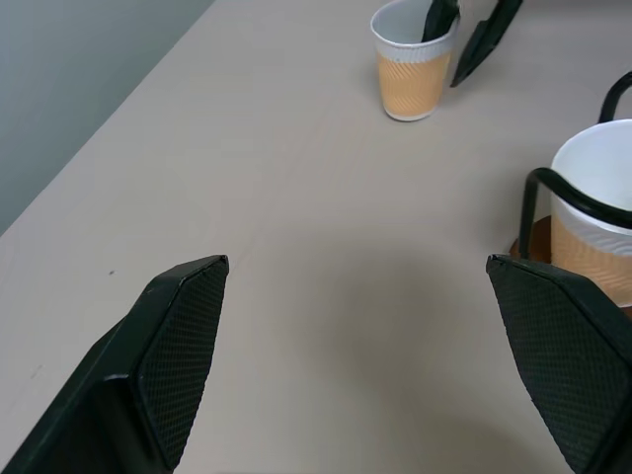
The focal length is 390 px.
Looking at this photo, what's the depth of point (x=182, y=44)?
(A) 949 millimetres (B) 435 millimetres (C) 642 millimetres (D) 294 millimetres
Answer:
(C) 642 millimetres
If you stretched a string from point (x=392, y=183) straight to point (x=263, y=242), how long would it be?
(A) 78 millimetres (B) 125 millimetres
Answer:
(B) 125 millimetres
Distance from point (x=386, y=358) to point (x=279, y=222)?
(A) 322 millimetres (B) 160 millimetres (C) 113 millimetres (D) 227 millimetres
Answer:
(B) 160 millimetres
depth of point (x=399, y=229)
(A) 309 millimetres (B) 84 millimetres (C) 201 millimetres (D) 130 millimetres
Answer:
(A) 309 millimetres
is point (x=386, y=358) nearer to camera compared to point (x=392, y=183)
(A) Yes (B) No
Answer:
(A) Yes
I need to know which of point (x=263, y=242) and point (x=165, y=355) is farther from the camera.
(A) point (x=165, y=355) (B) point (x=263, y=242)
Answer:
(B) point (x=263, y=242)
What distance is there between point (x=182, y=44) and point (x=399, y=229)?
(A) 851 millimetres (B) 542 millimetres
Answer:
(B) 542 millimetres
